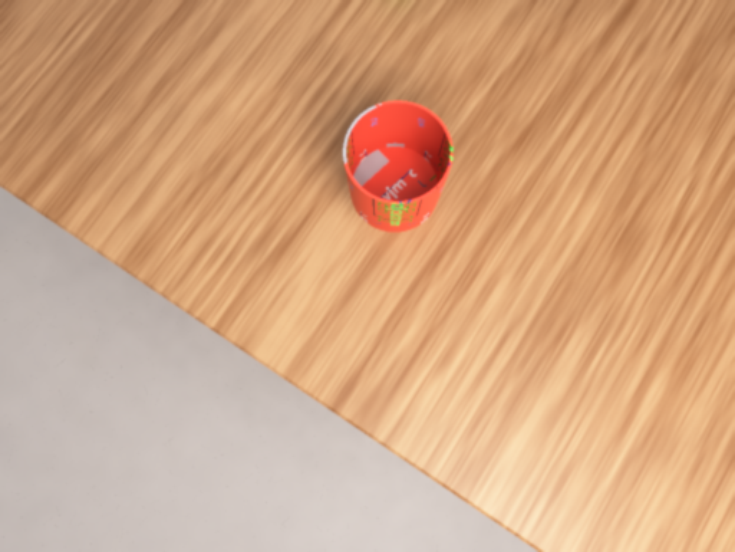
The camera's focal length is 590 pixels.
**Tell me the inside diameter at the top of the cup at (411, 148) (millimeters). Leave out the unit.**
56

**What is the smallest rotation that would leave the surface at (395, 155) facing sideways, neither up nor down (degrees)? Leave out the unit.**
90

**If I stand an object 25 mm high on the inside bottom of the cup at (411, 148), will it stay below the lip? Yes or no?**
Yes.

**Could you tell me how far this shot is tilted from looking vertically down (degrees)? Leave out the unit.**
12

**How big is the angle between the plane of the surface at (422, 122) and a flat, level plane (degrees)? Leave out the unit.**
89

